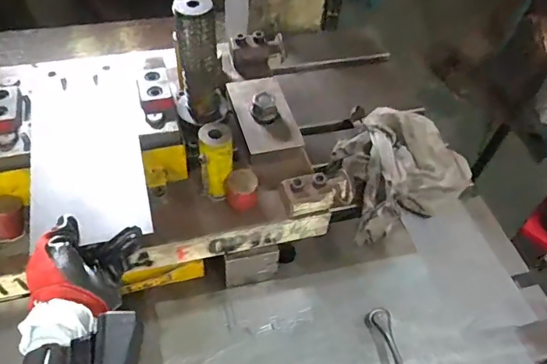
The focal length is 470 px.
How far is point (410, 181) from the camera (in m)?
0.76
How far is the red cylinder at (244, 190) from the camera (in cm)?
59.4
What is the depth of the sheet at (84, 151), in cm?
54.5
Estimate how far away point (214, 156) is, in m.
0.57
